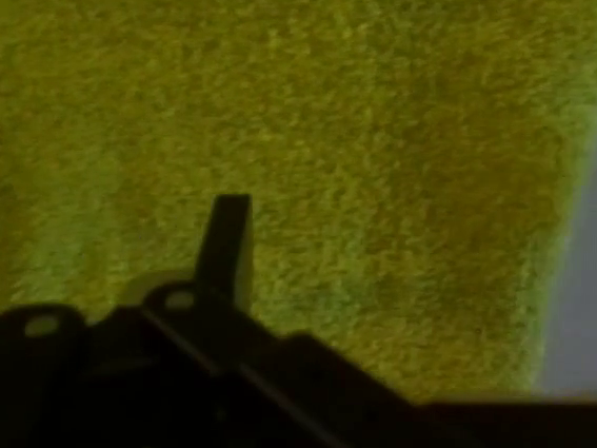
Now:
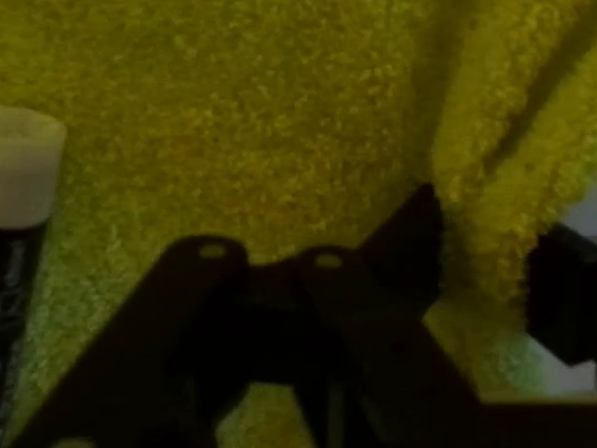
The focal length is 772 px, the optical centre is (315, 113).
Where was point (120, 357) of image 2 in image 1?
on the gripper
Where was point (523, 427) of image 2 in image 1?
on the gripper
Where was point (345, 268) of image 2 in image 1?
on the gripper
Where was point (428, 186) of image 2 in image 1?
moved
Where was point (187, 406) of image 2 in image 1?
on the gripper
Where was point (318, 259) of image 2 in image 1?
on the gripper
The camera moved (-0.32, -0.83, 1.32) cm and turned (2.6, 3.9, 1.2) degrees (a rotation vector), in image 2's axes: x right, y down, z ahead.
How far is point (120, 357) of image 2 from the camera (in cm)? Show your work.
In image 1: it moves with the camera, so can't triangulate
Estimated depth ≈ 10.0 cm
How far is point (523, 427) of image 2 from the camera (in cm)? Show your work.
In image 1: it moves with the camera, so can't triangulate
Estimated depth ≈ 8.5 cm
